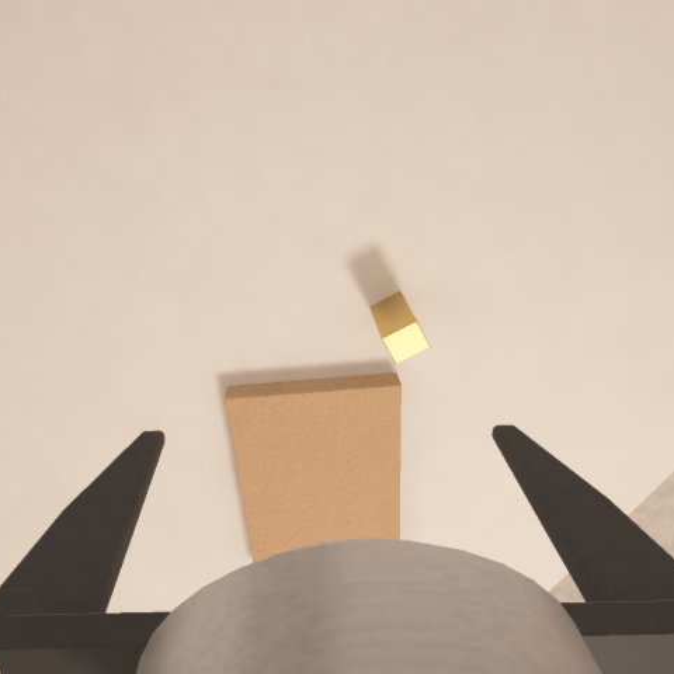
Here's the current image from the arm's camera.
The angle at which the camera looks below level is 63 degrees.
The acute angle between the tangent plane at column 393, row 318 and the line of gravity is 0 degrees.
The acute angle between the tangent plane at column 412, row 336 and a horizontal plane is 0 degrees.
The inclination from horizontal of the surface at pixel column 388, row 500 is 0 degrees.
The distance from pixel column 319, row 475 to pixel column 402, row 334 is 16.3 cm.
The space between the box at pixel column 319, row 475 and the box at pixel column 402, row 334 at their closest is 3.9 cm.
